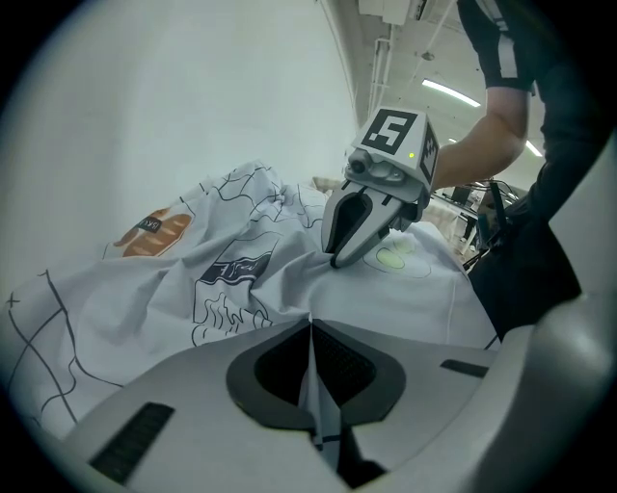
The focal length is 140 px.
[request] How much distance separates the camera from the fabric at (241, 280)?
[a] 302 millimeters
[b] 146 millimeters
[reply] b
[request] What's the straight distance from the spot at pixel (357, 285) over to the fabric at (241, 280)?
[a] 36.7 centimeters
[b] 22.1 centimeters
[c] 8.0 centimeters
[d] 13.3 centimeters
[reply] d
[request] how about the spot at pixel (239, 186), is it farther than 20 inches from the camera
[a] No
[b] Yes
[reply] a
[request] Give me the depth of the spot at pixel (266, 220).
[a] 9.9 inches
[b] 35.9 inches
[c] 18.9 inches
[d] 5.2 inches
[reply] a
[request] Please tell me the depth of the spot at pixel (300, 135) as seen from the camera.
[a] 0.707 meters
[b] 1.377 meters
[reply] a
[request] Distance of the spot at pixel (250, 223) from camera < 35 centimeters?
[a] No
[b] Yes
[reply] b
